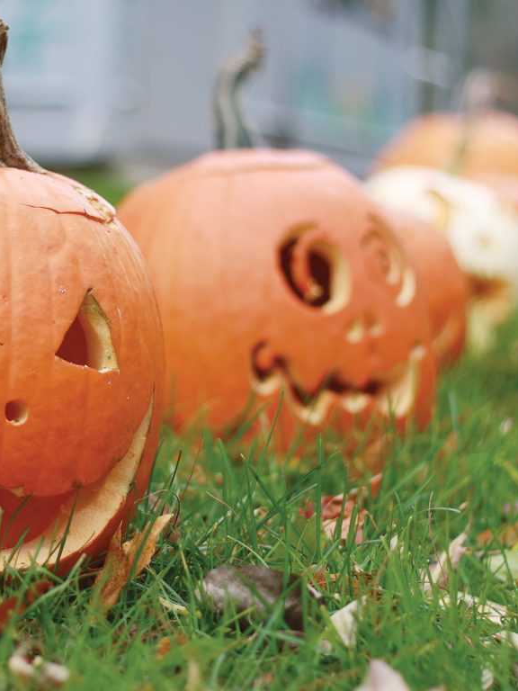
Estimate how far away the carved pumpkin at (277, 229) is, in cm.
103.4
